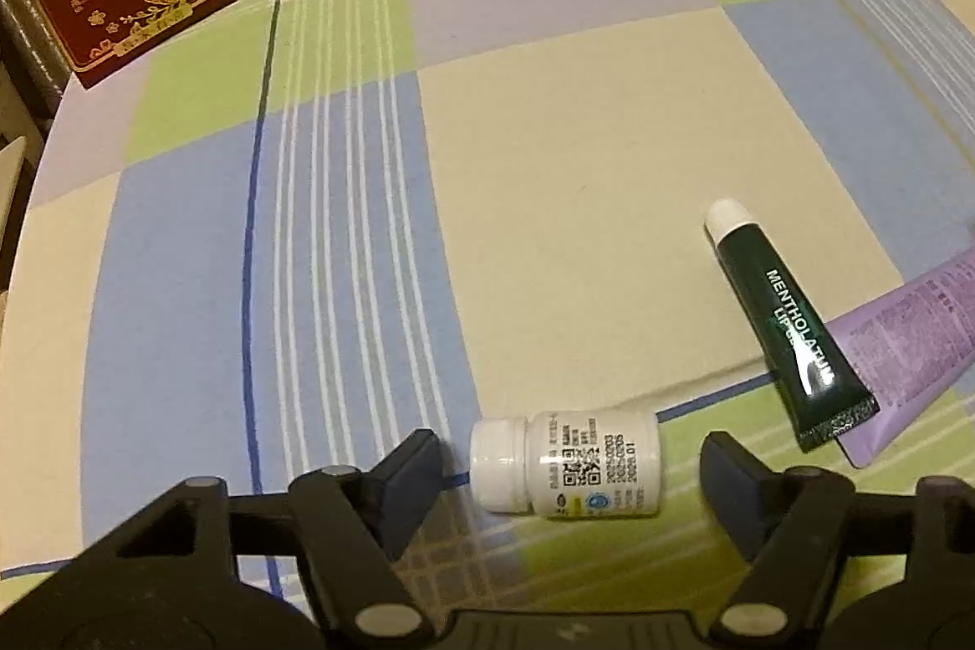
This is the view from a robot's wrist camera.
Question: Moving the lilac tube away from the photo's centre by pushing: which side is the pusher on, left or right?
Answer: left

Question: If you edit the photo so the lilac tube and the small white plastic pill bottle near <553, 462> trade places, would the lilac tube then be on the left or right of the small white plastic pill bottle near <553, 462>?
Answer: left

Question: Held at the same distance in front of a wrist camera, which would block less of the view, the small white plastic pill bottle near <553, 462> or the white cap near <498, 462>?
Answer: the white cap

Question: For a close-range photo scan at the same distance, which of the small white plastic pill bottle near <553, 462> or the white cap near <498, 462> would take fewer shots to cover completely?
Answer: the white cap

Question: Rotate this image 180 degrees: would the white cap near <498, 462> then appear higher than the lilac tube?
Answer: yes

